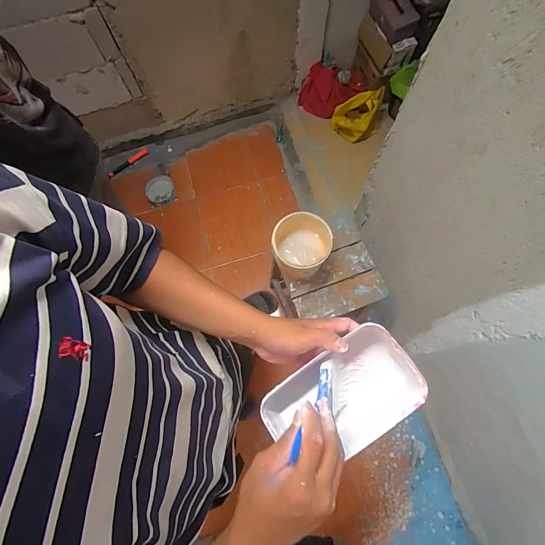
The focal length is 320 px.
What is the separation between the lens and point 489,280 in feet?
2.421

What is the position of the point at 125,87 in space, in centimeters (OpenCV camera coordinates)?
(-64.6, -81.4, 141.2)

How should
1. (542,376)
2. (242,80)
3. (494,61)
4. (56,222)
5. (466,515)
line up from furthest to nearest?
1. (242,80)
2. (466,515)
3. (542,376)
4. (494,61)
5. (56,222)

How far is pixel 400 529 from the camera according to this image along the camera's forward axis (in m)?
1.263

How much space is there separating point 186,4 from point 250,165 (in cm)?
69.4

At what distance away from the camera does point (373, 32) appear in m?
1.584

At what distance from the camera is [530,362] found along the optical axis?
0.692 m

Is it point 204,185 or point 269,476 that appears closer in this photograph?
point 269,476

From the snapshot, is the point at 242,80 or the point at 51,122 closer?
the point at 51,122

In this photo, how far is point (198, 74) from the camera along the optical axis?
4.928 feet

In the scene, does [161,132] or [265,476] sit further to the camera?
[161,132]

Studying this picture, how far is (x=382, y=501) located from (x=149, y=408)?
137.9cm

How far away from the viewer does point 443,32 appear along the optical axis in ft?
2.123

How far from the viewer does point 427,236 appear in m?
0.936

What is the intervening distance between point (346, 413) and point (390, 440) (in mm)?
1117

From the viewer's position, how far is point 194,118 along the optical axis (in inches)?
66.20

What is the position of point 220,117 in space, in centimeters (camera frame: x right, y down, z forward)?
(-28.1, -83.5, 172.4)

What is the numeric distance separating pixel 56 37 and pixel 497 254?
60.39 inches

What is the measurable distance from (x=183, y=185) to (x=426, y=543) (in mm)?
1889

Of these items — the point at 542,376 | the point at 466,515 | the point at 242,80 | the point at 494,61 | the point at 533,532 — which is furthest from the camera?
the point at 242,80

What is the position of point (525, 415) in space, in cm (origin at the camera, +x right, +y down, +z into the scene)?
(58.5, 33.0, 74.1)

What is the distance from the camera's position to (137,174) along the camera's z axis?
170.1 cm

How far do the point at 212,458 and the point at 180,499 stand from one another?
0.284ft
